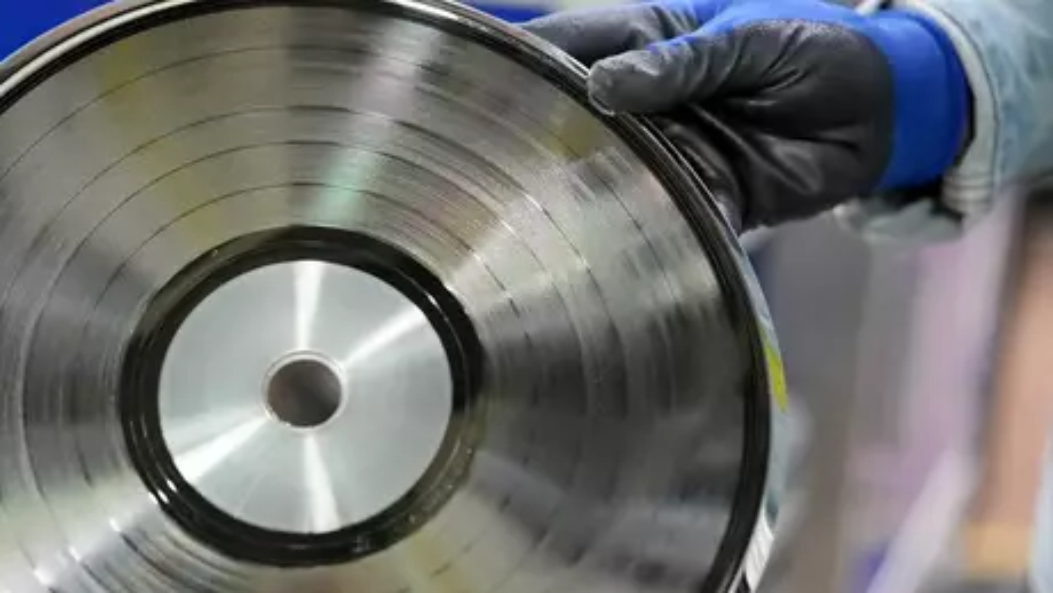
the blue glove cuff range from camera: 974 millimeters
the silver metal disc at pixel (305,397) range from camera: 882 millimeters
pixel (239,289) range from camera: 872 millimeters
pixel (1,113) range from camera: 848 millimeters
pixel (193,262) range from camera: 872 millimeters
